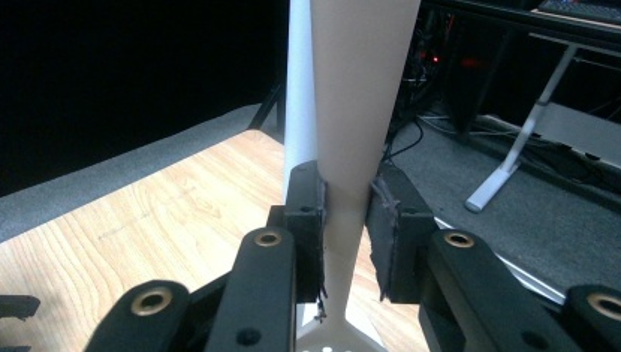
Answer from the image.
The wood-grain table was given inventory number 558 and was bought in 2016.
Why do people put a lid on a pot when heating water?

A lid traps heat and steam, so the water boils faster.

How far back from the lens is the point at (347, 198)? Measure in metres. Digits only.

0.09

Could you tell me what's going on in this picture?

A black robotic gripper holds a smooth, pale upright object over a light wood-grain surface, with a grey carpet and a desk leg in the background.

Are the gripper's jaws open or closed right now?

Closed around a pale object

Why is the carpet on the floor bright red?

The carpet isn't bright red; it's grey.

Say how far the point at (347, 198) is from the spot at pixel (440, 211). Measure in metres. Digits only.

1.43

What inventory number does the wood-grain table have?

The wood-grain table's inventory number is 558.

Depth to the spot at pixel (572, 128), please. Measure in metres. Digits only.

1.34

